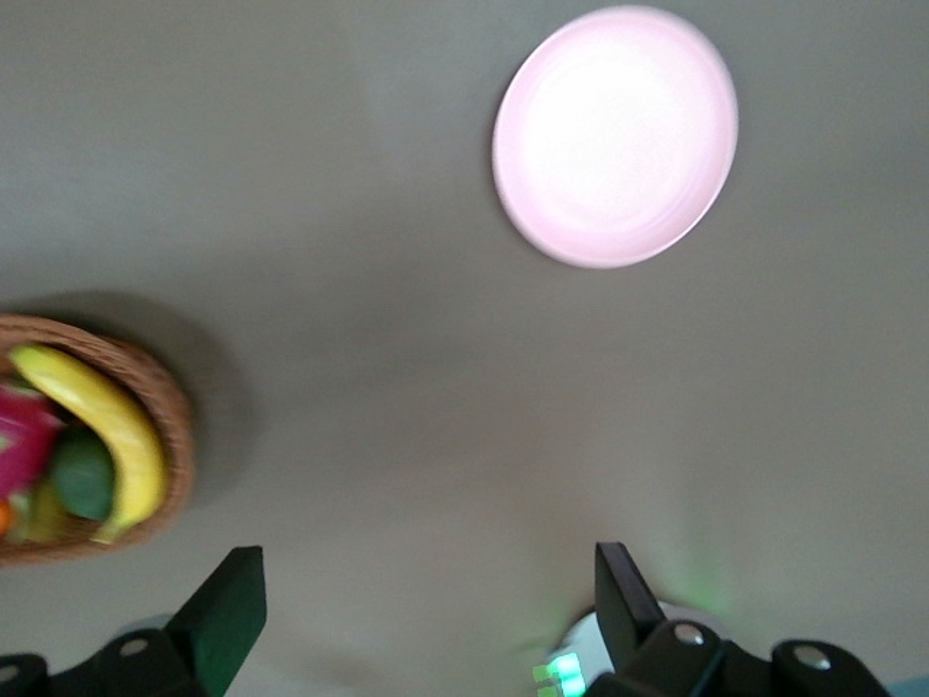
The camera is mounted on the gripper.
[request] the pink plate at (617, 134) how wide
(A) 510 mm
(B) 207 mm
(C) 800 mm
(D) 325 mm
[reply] (B) 207 mm
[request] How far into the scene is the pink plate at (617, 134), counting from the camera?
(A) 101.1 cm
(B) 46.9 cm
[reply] (B) 46.9 cm
